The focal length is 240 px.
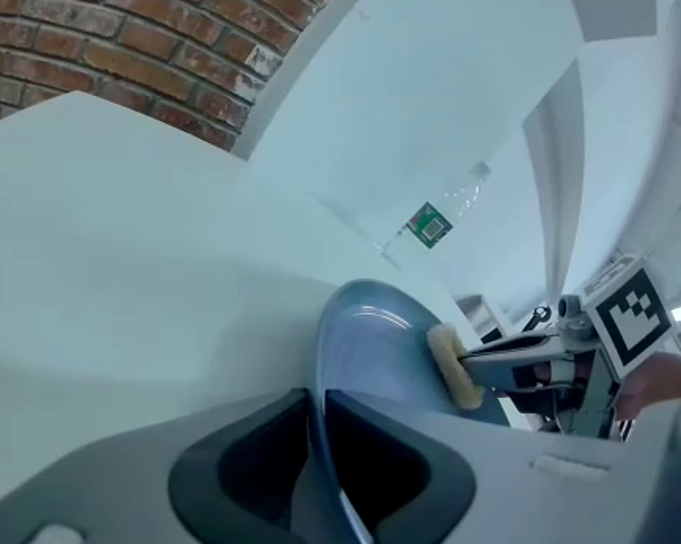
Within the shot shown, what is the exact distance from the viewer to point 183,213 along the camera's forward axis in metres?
0.16

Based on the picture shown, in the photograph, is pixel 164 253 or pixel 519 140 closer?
pixel 164 253

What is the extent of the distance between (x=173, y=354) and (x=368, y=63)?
0.40 metres

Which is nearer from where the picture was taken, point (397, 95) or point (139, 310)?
point (139, 310)

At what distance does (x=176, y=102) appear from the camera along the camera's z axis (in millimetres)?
343

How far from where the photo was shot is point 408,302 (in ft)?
0.72

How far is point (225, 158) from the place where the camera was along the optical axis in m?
0.28

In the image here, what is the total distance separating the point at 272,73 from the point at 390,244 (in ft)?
1.34

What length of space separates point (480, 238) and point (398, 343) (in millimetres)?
1069

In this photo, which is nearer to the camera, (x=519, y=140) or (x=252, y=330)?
(x=252, y=330)

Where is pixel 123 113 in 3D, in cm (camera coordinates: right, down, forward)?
(-25.2, -19.3, 18.4)

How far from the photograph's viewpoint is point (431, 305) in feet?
1.39

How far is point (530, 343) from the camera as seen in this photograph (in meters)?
0.20

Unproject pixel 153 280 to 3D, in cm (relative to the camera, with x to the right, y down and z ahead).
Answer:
(-10.3, 0.4, 10.8)

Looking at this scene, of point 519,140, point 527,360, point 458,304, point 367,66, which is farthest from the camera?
point 458,304

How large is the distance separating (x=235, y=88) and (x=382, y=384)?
544 mm

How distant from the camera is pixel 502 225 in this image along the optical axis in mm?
1047

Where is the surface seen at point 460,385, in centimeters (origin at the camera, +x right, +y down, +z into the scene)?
(11.5, 10.6, 20.1)

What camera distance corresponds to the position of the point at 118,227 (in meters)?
0.11

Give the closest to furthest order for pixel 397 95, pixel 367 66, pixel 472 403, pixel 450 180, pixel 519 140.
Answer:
pixel 472 403
pixel 367 66
pixel 397 95
pixel 450 180
pixel 519 140

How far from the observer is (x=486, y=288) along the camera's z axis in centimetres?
149.2

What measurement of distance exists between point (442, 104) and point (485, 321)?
5.316 ft

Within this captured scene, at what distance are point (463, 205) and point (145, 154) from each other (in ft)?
1.44
